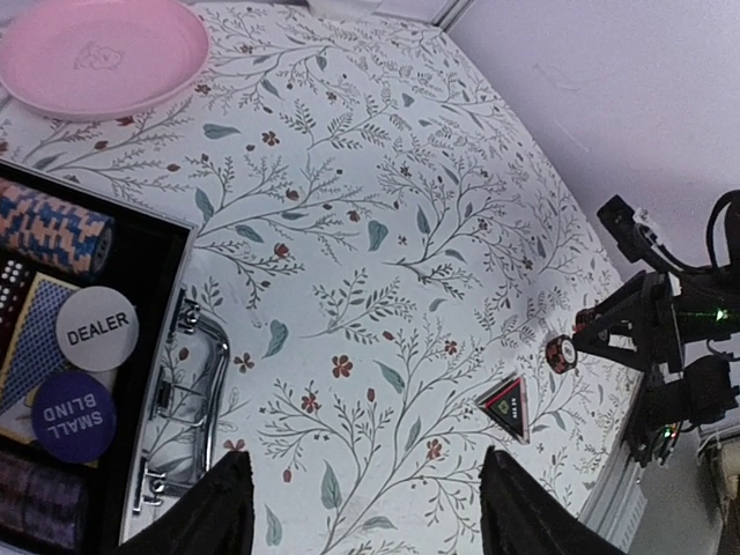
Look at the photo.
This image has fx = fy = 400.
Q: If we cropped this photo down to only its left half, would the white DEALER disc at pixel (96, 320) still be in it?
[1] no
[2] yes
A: 2
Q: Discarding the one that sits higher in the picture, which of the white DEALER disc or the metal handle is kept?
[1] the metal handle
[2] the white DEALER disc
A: 1
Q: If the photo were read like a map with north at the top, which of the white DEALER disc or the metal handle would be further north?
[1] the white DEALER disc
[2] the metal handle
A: 1
